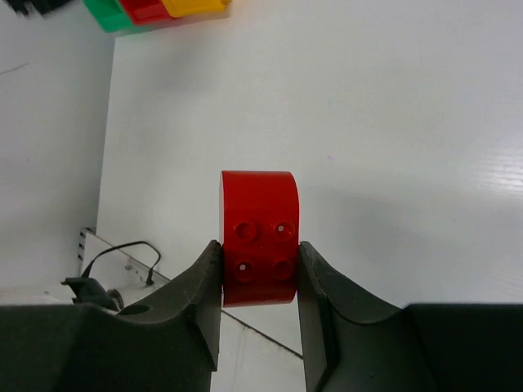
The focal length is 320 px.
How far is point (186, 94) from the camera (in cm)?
56.2
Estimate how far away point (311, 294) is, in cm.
9.9
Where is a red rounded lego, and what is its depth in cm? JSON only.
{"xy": [260, 203], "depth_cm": 13.3}
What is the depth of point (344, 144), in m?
0.385
